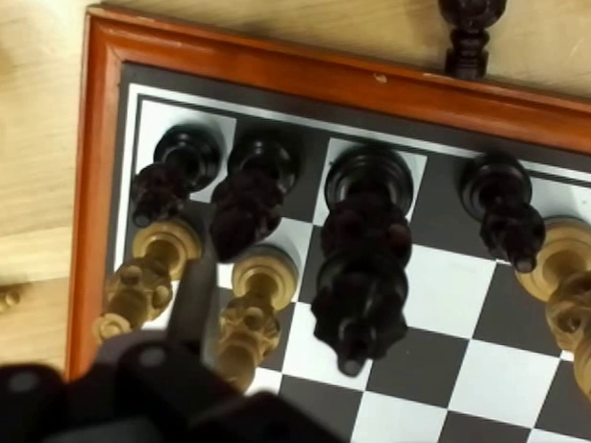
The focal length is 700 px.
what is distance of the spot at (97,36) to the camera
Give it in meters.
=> 0.292 m.
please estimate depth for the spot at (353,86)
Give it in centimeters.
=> Roughly 28.4 cm.
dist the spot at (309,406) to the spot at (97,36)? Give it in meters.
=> Around 0.196 m, point to point.
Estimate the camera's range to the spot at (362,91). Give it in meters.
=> About 0.284 m.
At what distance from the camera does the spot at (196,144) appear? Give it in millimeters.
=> That's 290 mm.
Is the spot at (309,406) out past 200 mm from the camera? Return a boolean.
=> true
